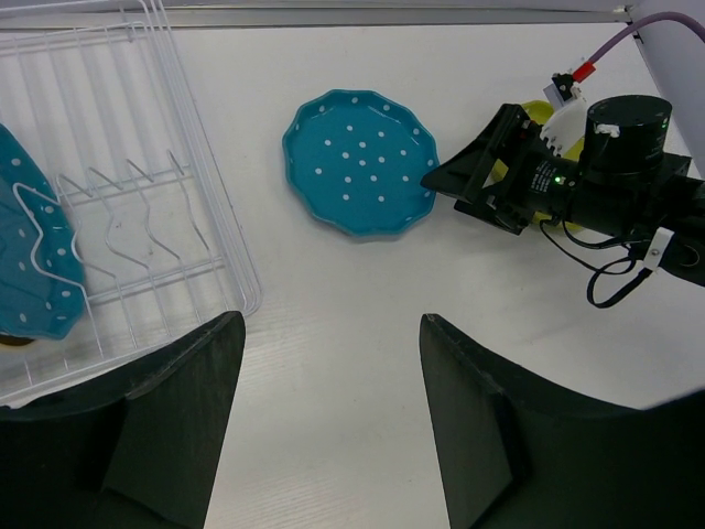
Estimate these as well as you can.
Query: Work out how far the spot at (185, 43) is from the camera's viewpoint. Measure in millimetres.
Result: Its depth is about 524 millimetres.
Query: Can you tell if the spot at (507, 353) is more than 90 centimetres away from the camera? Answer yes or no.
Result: no
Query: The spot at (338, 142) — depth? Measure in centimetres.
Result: It's about 52.5 centimetres away.
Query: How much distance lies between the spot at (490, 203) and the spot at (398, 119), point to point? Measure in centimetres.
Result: ~19.4 centimetres
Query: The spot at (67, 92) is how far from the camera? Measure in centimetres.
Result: Roughly 47.2 centimetres.
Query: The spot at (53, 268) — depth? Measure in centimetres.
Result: Close to 39.6 centimetres.
